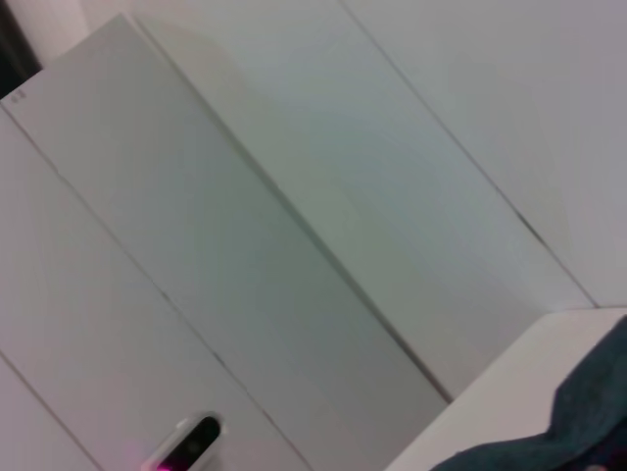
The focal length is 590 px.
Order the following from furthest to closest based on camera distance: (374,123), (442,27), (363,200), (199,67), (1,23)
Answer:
(1,23)
(199,67)
(363,200)
(374,123)
(442,27)

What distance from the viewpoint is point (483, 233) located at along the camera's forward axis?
0.77 m

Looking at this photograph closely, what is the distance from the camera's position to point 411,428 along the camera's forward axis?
136.8cm

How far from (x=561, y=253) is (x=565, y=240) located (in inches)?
0.99

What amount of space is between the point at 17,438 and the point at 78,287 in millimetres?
337

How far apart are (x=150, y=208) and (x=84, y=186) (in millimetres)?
150

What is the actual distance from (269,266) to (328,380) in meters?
0.29

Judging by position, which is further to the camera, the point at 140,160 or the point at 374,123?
the point at 140,160

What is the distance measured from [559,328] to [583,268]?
9.2cm

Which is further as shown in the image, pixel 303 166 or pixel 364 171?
pixel 303 166

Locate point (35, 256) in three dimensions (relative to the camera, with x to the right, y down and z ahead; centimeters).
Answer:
(-62.2, 4.1, 131.1)

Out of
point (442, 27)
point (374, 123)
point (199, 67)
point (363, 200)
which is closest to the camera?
point (442, 27)

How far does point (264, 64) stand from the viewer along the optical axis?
3.079 feet

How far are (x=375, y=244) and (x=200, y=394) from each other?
546 mm

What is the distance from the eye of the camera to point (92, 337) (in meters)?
1.31

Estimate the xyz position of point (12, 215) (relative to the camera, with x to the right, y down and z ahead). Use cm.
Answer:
(-67.4, -5.0, 131.3)

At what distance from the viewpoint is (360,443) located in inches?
53.24

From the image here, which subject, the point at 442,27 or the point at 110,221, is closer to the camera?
the point at 442,27

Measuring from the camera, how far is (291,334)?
1360 mm

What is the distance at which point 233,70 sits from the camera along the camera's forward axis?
1.08 meters

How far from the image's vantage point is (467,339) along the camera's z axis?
3.443 ft

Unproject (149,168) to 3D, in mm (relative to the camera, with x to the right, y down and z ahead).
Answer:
(-389, -159, 1358)

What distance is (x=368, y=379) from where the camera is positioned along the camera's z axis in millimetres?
1368
